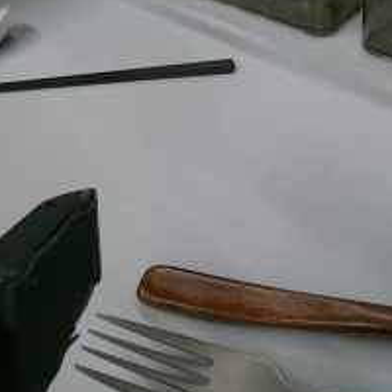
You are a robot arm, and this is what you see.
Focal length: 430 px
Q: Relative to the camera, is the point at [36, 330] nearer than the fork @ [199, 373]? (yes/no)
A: Yes
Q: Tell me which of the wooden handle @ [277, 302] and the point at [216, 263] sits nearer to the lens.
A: Going with the wooden handle @ [277, 302].
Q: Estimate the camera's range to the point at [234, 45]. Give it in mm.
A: Estimated at 248 mm.
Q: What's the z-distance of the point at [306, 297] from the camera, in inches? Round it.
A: That's 5 in.
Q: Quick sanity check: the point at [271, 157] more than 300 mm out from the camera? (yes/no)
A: No
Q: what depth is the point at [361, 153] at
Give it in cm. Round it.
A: Maybe 18 cm.
